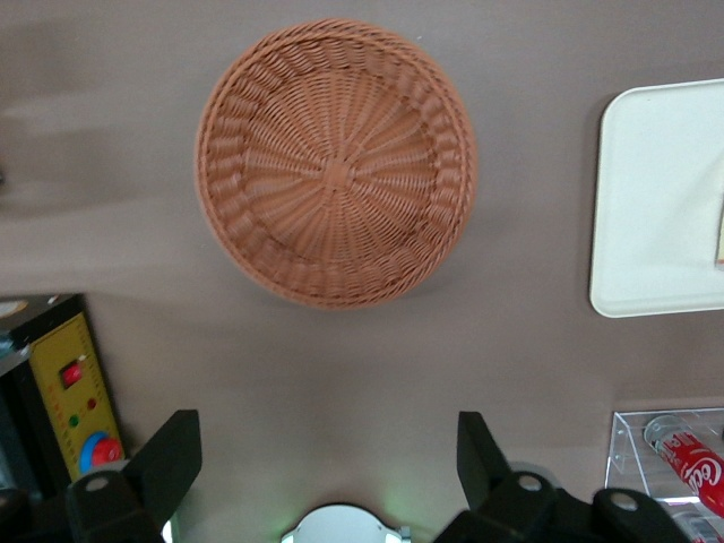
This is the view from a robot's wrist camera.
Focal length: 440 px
estimated depth of the spot at pixel [341, 203]	20.0 in
range the spot at pixel [539, 396] to the spot at pixel [663, 231]	10.2 in
the spot at pixel [494, 285] vs the spot at pixel [464, 187] closest	the spot at pixel [464, 187]
nearer the camera, the spot at pixel [231, 78] or the spot at pixel [663, 231]	the spot at pixel [231, 78]
the spot at pixel [539, 396] depth estimate	23.5 in
sensor-to-spot at pixel [328, 468] distance	25.5 in
straight-line distance the spot at pixel [464, 187] to the spot at pixel [494, 285]	6.0 in
